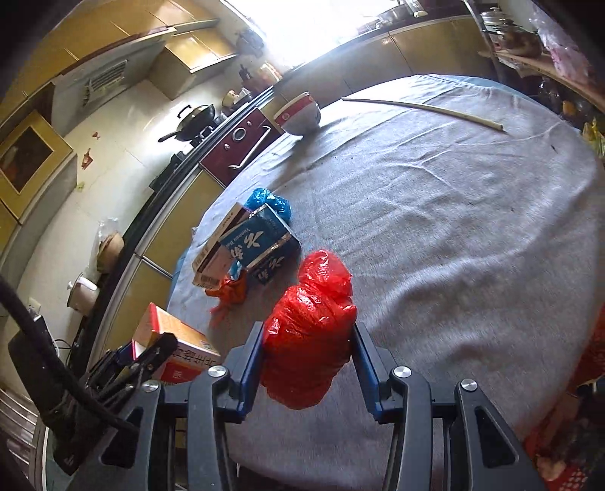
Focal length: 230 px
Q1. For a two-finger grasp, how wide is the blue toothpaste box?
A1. 65 mm

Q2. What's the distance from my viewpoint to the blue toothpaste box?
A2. 248 mm

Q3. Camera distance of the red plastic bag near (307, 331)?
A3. 98 mm

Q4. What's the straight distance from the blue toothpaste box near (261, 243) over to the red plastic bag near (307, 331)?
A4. 167 mm

